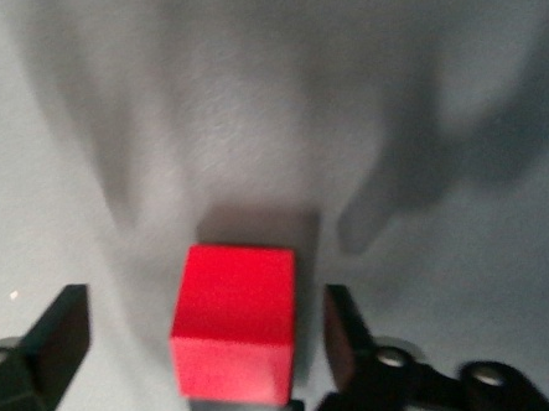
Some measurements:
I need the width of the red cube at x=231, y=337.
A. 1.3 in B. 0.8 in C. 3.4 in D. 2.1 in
A
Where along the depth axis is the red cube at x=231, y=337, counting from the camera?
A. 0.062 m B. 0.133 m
B
